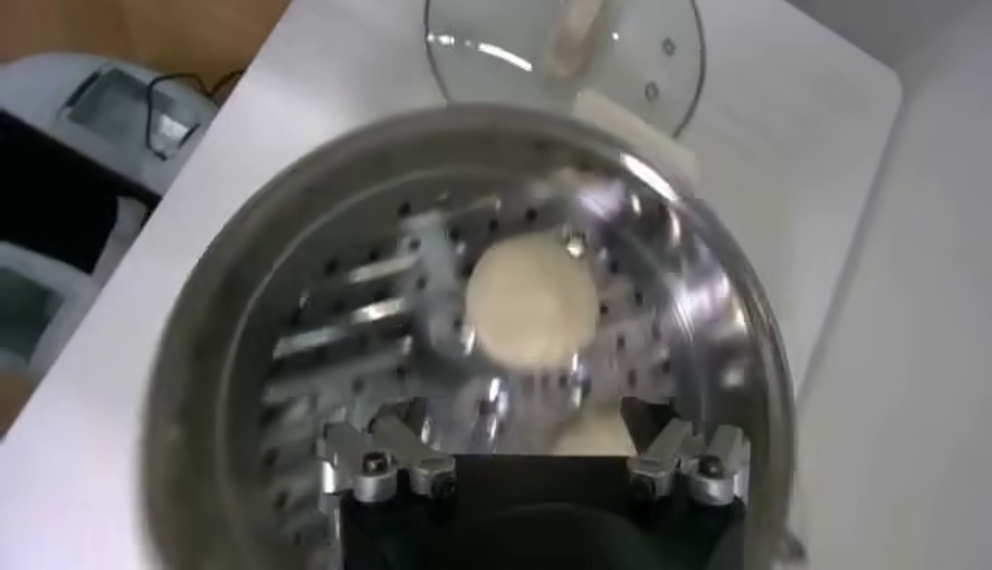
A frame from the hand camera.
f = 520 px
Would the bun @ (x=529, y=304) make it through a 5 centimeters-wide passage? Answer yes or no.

no

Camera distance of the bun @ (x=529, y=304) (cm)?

26.8 centimeters

